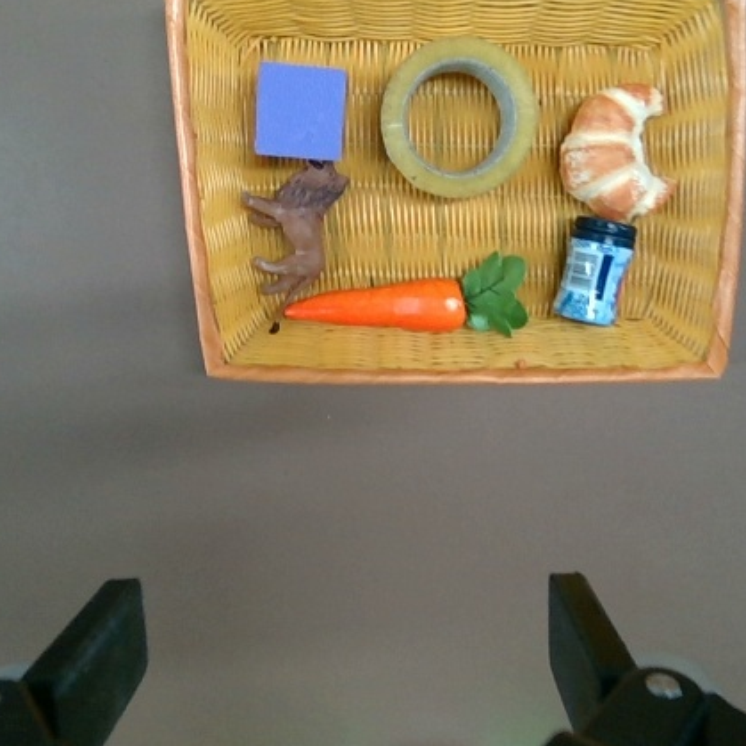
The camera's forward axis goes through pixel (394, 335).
where's the tape relative to the fingertips? xyz in cm, axes x forward, y left, z up Answer: (32.5, -6.3, 25.9)
